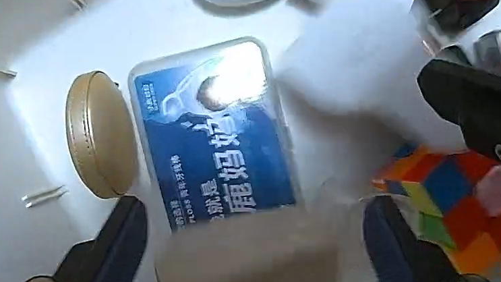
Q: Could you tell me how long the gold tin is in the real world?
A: 4.9 centimeters.
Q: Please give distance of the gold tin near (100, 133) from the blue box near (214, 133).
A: 4.4 centimeters.
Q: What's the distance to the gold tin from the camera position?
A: 14.6 centimeters.
